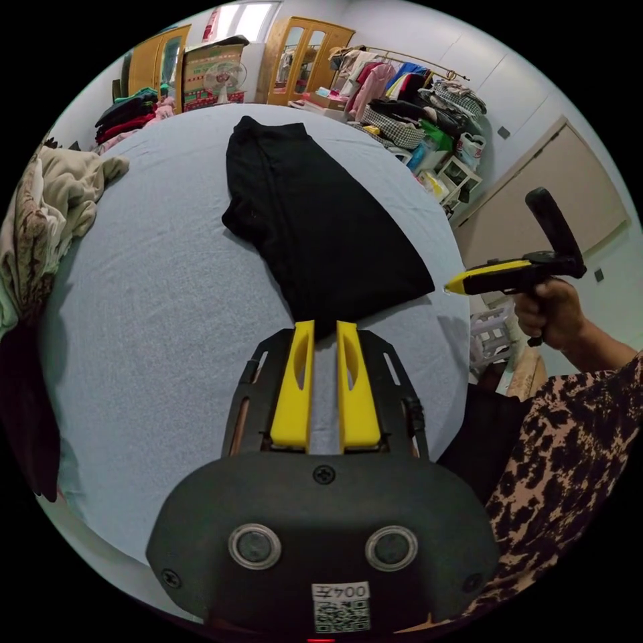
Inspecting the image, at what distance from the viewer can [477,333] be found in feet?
4.047

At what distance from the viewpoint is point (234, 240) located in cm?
20.4

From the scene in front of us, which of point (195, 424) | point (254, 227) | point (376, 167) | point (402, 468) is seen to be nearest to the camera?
point (402, 468)

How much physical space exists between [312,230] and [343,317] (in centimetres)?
11.7

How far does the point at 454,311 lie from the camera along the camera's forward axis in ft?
0.907

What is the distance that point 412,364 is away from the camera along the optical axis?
0.725 ft

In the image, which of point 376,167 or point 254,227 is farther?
point 376,167

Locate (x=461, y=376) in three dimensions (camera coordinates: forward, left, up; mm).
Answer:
(247, -215, -76)

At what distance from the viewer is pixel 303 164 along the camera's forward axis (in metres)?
0.267

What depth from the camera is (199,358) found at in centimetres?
15.9

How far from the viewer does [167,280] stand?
0.553ft

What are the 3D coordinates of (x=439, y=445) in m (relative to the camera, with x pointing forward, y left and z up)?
(0.205, -0.159, -0.164)

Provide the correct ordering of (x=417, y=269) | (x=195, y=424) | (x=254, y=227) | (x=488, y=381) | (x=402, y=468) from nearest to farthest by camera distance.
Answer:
(x=402, y=468), (x=195, y=424), (x=254, y=227), (x=417, y=269), (x=488, y=381)

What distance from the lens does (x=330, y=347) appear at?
0.646 ft

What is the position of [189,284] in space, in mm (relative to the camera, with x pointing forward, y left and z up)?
(175, 151, 47)

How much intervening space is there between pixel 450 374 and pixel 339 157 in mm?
490

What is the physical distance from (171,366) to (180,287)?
0.087 metres

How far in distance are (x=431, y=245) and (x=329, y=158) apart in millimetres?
276

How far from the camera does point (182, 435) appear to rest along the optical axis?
13.3 centimetres

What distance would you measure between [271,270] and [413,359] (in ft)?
0.661

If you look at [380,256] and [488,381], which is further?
[488,381]

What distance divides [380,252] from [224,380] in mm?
239

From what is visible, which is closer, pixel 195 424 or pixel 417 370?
pixel 195 424
